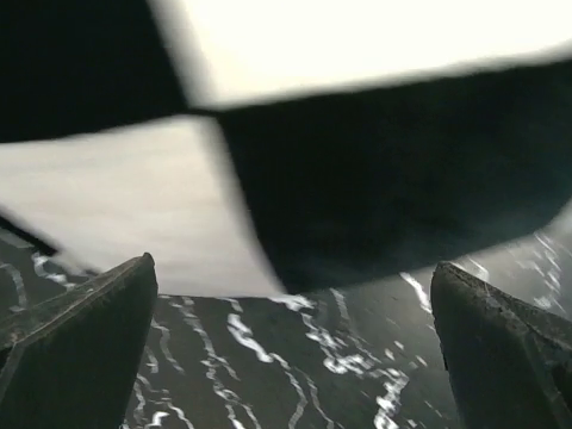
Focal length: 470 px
Q1. Give the depth of the surface at (375, 395) relative to the camera. Report lengths in centimetres. Roughly is fine.
A1. ~41 centimetres.

Q2. Tell me which of the surface at (335, 365) and the surface at (20, 392) is more distant from the lens.
A2. The surface at (335, 365).

Q3. Does the camera see the surface at (514, 359) at a greater distance than the surface at (246, 348)? Reply YES or NO.
A3. NO.

Q4. How far back from the lens is the surface at (294, 109), in centimetres? Roughly is fine.
A4. ~15 centimetres.

